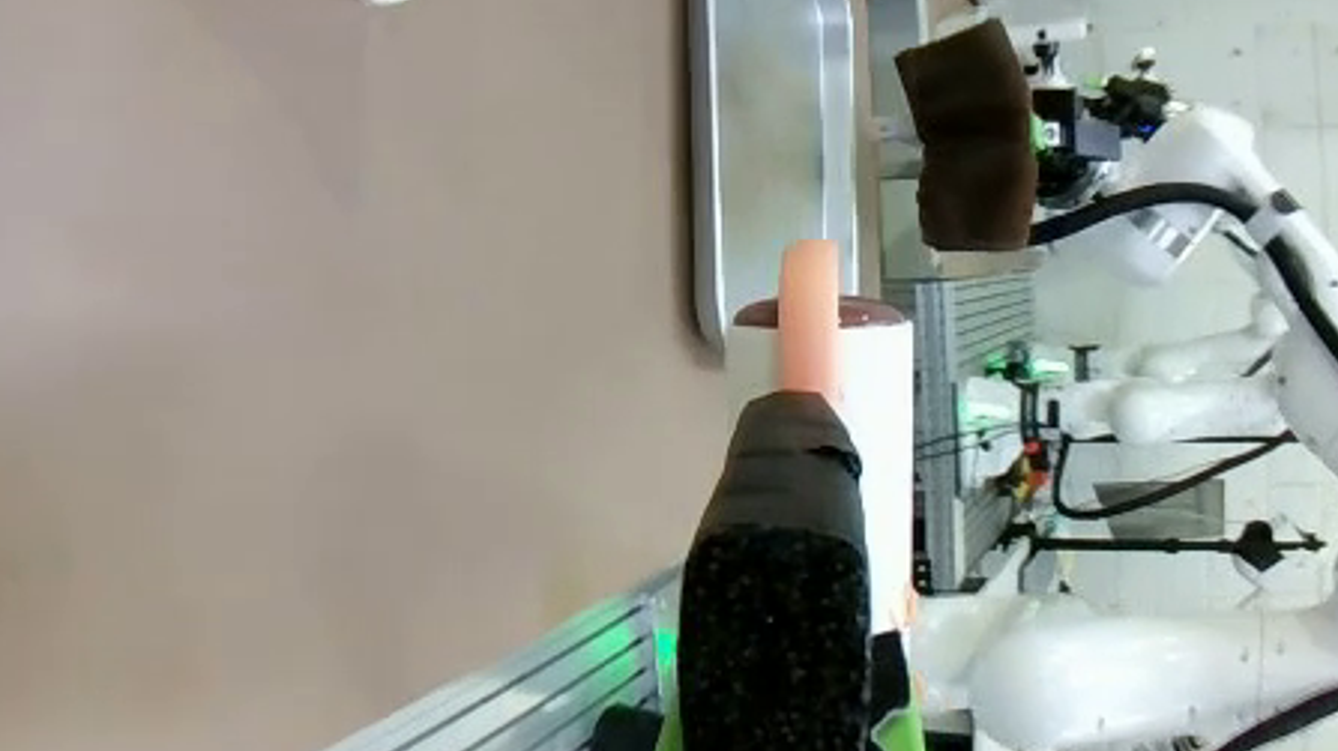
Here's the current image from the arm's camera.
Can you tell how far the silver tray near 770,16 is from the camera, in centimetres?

87 cm, roughly.

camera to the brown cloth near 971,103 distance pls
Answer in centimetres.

The camera is 71 cm from the brown cloth near 971,103.

